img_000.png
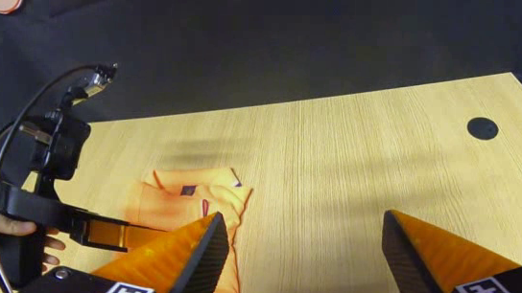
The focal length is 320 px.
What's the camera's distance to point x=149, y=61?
52.6 cm
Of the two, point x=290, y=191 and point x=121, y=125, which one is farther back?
Point x=121, y=125
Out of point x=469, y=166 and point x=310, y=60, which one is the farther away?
Point x=310, y=60
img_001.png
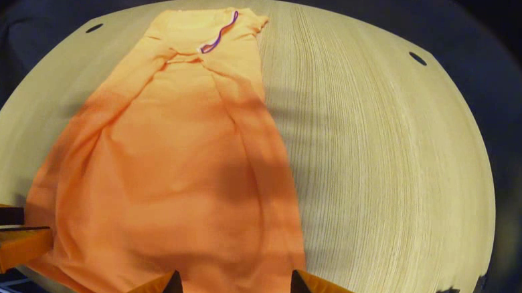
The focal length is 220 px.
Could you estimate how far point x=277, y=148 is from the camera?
19.4 cm
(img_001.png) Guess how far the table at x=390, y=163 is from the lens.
21.5 cm
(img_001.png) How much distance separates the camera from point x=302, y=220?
17.2 cm
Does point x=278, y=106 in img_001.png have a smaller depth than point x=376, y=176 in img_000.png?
Yes
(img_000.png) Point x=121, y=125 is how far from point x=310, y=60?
48.2 cm
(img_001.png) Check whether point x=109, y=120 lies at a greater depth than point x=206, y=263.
Yes
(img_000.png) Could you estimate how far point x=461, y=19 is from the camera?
35.8 cm
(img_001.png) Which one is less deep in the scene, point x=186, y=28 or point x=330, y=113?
Point x=330, y=113
